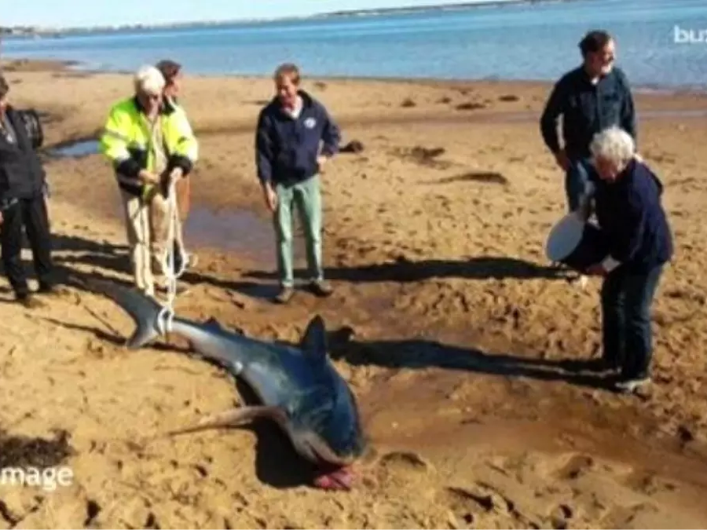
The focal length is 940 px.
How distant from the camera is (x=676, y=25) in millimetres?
56045

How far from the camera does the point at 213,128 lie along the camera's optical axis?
71.8 feet

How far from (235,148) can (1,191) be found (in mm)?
10235

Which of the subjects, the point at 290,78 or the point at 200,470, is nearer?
the point at 200,470

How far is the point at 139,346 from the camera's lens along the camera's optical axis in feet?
22.9

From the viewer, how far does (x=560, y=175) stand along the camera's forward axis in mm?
13267

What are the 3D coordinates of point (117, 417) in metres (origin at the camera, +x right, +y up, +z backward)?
(-1.50, -0.97, -5.95)

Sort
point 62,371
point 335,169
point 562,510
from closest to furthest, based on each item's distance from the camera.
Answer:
point 562,510 < point 62,371 < point 335,169

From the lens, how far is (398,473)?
534 centimetres

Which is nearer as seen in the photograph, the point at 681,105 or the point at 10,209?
the point at 10,209

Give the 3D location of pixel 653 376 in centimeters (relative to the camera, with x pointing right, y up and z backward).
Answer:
(206, -77, -646)

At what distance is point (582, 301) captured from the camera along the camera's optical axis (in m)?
7.88

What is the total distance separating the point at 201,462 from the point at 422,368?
2053 mm

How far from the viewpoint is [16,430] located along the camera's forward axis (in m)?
5.74

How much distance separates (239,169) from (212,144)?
130 inches

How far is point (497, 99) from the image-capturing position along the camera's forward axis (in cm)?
2516

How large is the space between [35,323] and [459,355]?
134 inches

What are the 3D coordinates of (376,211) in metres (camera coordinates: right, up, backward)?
(0.28, 0.66, -11.53)

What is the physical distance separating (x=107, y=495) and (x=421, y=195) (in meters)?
7.88

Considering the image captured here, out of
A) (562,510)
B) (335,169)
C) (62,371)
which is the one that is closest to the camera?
(562,510)

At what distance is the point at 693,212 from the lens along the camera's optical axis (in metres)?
10.6

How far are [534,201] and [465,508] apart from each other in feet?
23.2

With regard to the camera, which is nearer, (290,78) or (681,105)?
(290,78)
